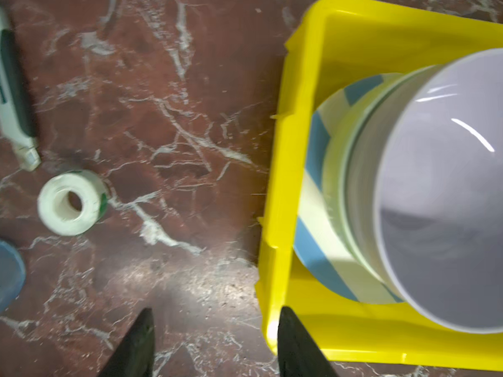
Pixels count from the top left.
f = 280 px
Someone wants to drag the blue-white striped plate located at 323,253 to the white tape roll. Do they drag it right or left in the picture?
left
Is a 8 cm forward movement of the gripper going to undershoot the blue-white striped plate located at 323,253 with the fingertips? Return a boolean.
True
